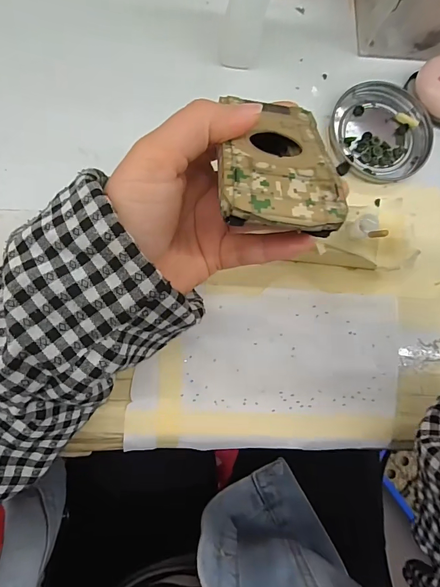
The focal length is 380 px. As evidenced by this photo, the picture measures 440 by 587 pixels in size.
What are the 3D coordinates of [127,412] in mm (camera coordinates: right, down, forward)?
(-61, 78, 241)

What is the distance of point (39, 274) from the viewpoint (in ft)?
0.476

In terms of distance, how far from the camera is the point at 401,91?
1.021ft

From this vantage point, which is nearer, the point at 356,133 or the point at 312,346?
the point at 312,346

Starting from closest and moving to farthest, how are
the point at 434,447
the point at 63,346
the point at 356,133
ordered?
1. the point at 63,346
2. the point at 434,447
3. the point at 356,133

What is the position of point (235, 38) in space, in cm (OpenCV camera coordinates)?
(1.0, -17.7, 26.3)

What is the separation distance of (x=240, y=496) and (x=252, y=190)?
387 millimetres

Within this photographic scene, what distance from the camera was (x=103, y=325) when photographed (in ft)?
0.494

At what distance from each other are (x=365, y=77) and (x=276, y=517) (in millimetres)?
433

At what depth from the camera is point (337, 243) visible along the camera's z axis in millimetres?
249

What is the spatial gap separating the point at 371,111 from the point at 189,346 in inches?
9.21

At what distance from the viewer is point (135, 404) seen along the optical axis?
0.242 m

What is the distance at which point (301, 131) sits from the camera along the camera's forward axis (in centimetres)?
18.7

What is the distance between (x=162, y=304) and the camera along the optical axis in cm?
15.9

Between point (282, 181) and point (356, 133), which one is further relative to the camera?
point (356, 133)

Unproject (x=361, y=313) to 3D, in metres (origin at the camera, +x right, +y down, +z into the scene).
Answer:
(0.102, 0.015, 0.280)

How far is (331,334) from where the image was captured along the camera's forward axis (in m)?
0.275

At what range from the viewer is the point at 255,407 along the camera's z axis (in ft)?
0.844

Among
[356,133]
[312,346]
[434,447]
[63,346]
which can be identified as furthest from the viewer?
[356,133]

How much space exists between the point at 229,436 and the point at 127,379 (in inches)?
3.08

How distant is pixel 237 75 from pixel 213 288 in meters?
0.172

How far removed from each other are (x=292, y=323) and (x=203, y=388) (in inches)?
3.07
